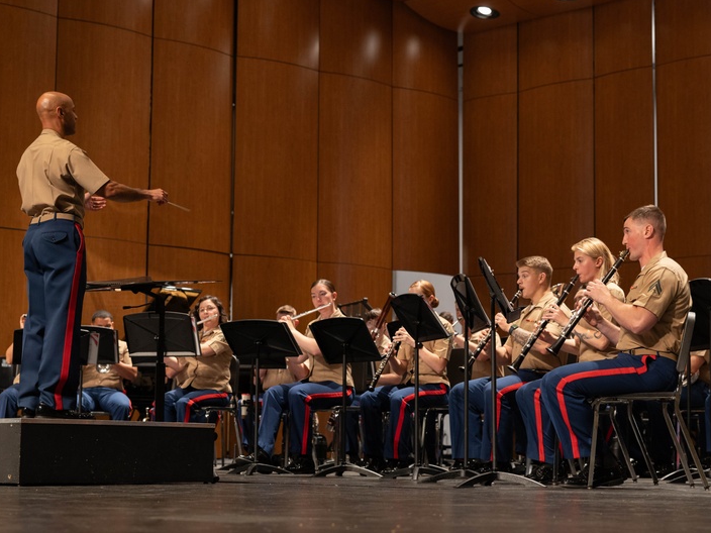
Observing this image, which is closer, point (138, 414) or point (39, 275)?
point (39, 275)

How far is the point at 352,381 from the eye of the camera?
22.6 ft

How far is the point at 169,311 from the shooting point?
6.83 metres

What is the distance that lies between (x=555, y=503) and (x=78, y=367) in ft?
6.73

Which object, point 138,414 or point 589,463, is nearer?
point 589,463

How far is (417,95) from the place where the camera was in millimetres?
9997

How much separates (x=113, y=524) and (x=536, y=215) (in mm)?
8261

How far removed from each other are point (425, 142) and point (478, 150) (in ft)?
1.86

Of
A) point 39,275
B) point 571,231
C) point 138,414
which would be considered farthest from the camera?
point 571,231

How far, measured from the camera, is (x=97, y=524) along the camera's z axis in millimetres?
1869

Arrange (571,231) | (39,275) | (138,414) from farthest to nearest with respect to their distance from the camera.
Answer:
1. (571,231)
2. (138,414)
3. (39,275)

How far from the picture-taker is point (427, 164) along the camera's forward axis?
10022mm

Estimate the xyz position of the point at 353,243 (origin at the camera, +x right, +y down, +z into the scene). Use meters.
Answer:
(-0.01, -0.20, 9.37)

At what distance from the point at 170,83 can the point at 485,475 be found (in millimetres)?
5212

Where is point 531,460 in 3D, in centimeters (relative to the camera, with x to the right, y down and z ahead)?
(85, 94, 508)

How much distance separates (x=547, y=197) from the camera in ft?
32.0

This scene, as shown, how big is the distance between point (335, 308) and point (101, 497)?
439cm

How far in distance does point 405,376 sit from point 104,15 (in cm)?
381

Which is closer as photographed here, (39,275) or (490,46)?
(39,275)

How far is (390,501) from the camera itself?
2.77 metres

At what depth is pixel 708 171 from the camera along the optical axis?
892 centimetres

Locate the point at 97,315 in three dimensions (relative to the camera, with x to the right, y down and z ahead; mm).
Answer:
(-1808, 345, 7561)

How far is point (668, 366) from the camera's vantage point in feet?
13.8
